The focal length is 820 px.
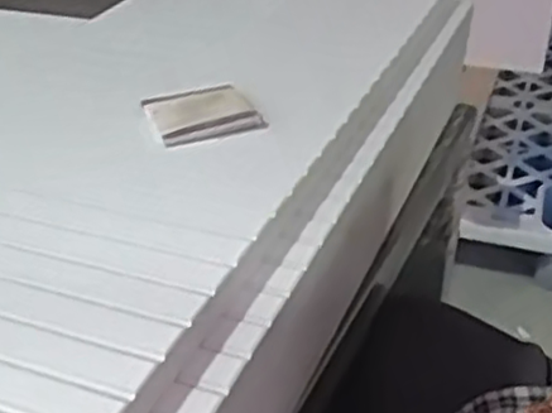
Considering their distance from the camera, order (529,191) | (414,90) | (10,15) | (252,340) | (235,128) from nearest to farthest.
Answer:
1. (252,340)
2. (235,128)
3. (414,90)
4. (10,15)
5. (529,191)

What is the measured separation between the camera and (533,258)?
1483mm

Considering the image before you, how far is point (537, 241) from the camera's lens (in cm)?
146.4

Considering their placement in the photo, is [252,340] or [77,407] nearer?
[252,340]

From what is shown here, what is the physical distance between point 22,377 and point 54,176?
0.366 m

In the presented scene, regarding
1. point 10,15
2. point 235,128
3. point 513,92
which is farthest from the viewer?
point 513,92

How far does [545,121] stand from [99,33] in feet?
3.936

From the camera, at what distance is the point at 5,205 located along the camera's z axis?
2.058 ft

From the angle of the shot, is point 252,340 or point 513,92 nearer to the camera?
point 252,340

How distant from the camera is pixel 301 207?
379mm

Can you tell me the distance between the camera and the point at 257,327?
1.029ft

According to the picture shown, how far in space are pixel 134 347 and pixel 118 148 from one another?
1.348 feet

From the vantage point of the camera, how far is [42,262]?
0.560 m

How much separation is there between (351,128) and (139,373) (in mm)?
185

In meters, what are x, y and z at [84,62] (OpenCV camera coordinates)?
(-0.182, -0.136, 0.771)

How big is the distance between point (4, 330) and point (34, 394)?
0.211 ft

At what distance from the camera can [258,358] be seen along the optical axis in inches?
12.08

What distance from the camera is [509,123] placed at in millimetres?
1686

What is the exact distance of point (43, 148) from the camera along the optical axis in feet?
2.593

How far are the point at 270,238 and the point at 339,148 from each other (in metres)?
0.080

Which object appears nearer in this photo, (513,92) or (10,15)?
(10,15)

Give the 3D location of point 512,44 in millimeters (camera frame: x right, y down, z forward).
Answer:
(501, -343, 1783)

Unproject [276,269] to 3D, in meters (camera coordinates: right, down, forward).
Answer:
(0.000, 0.027, 0.347)
